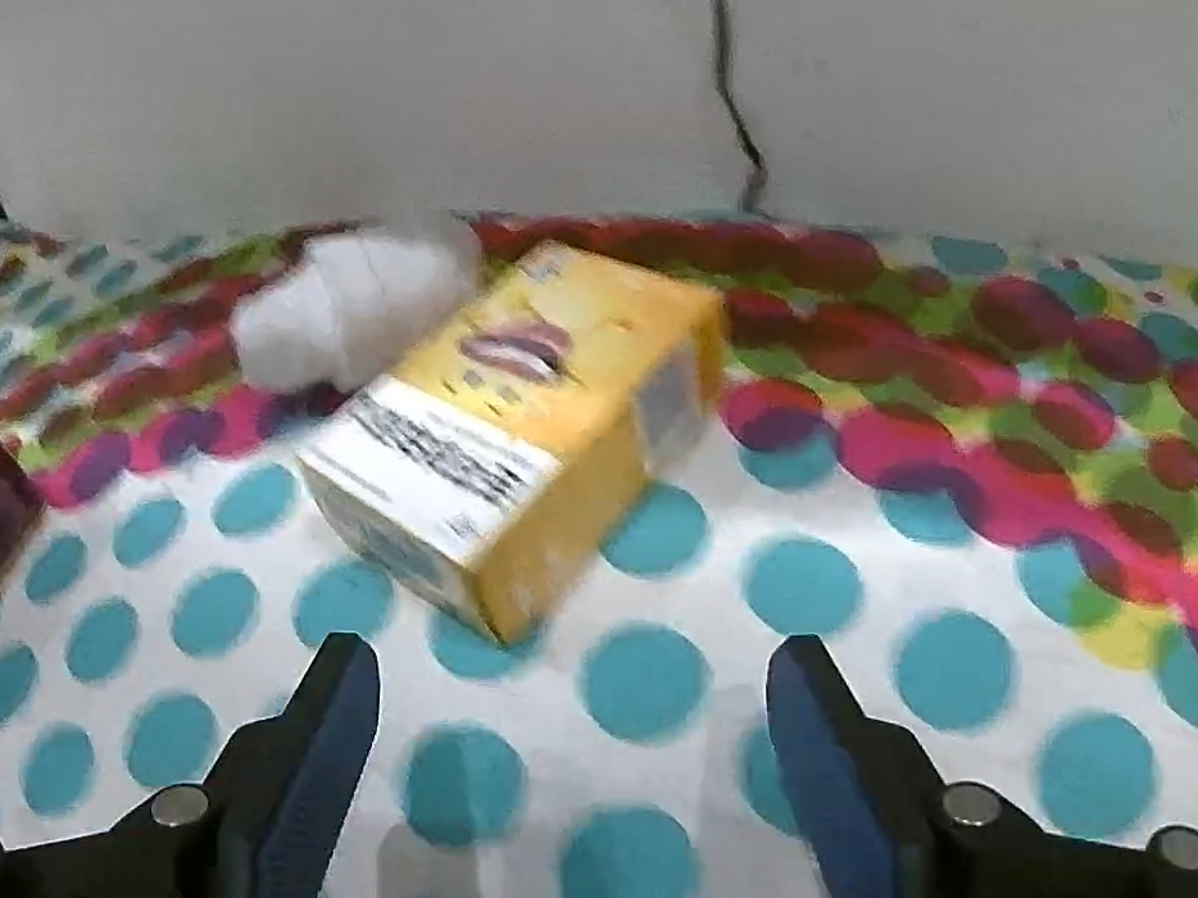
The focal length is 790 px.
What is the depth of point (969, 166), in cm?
20.6
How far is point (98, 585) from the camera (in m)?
0.180
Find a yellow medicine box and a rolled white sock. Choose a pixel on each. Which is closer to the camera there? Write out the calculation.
Yellow medicine box: at (518, 421), depth ≈ 15.1 cm
Rolled white sock: at (352, 313), depth ≈ 19.1 cm
Compare the depths: 15.1 < 19.1
Answer: yellow medicine box
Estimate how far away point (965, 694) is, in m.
0.125
